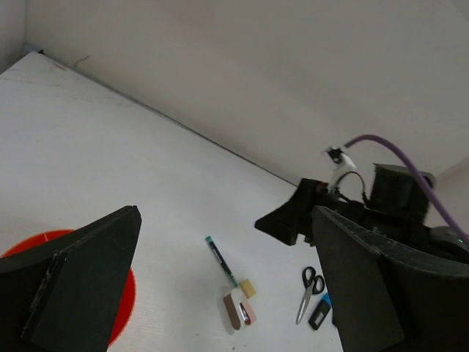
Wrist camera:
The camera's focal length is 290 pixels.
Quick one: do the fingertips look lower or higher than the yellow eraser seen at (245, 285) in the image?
Higher.
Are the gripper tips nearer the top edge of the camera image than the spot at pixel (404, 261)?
Yes.
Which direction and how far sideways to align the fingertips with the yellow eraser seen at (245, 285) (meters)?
Right by 0.023 meters.
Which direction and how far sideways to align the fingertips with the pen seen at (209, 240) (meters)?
Left by 0.048 meters.
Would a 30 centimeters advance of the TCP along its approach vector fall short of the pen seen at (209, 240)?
No.
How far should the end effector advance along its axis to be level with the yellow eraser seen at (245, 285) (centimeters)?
10.6 centimeters.
